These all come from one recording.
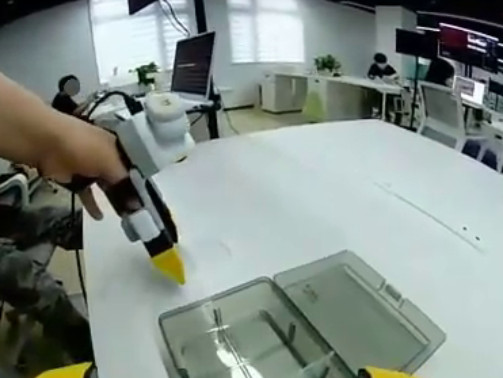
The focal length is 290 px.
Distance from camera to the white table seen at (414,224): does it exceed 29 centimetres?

yes

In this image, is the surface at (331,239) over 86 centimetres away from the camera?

no

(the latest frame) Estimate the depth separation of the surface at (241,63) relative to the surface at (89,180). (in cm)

429.6

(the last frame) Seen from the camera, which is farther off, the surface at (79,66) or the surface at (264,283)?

surface at (79,66)

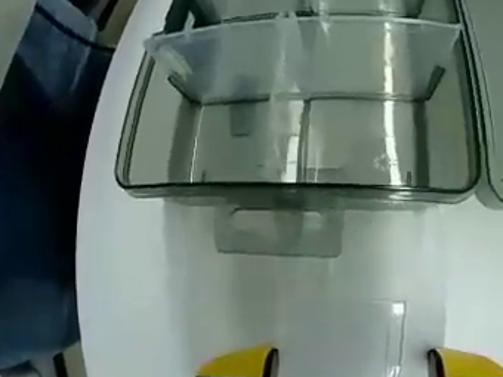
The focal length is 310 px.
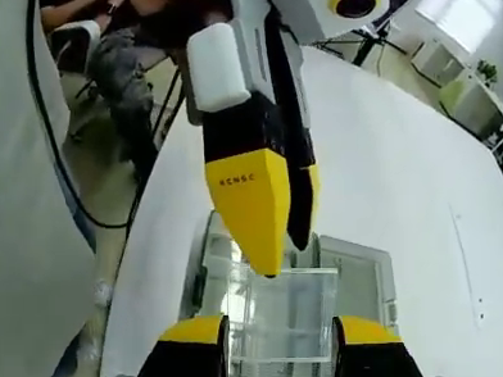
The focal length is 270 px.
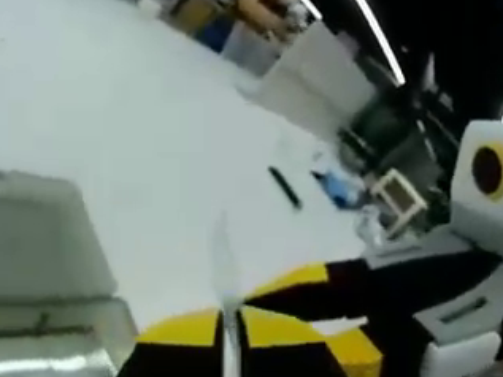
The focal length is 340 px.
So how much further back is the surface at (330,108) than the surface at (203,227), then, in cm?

106.6

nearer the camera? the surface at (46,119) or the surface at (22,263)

surface at (22,263)

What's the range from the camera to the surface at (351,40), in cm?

458.4

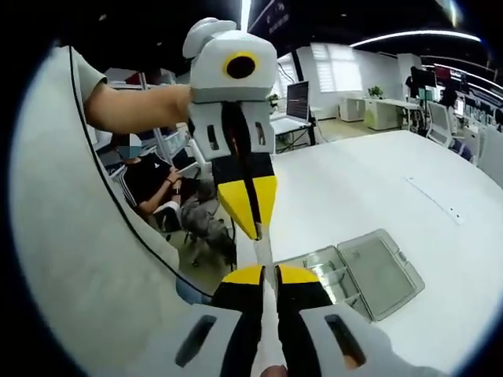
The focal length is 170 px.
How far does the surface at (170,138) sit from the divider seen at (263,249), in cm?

259.3

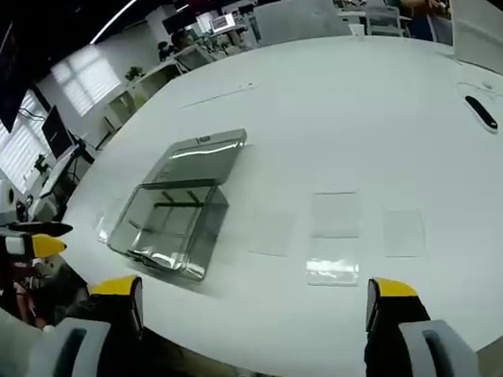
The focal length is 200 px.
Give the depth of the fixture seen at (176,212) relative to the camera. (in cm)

29.4

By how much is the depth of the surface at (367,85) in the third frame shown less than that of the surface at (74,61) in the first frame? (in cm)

265.6

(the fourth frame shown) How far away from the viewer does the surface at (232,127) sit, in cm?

78.5

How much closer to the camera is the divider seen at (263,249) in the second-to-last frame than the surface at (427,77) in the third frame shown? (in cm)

363.6

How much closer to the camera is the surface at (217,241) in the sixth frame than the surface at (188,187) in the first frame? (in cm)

34.0

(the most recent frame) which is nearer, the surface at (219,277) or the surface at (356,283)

surface at (356,283)

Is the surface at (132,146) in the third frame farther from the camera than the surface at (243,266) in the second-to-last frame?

yes

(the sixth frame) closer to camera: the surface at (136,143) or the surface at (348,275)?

surface at (348,275)

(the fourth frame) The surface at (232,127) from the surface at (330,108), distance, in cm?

85.3

